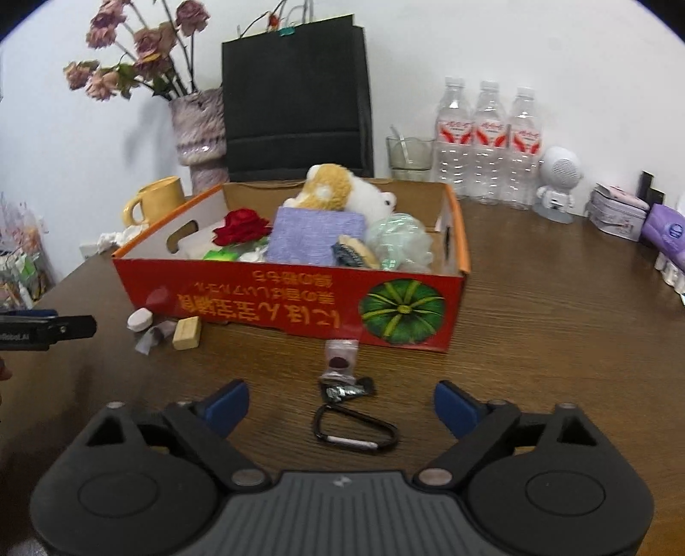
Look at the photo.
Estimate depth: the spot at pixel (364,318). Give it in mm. The spot at pixel (364,318) sits about 231 mm away.
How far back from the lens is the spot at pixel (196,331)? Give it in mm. Depth: 262 mm.
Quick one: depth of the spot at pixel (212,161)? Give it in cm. About 55.0 cm from the camera.
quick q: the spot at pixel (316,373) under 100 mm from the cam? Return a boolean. false
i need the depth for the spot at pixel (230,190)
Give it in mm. 438 mm or so.
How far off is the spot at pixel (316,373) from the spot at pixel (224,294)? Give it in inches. Around 3.9 in, point to point.
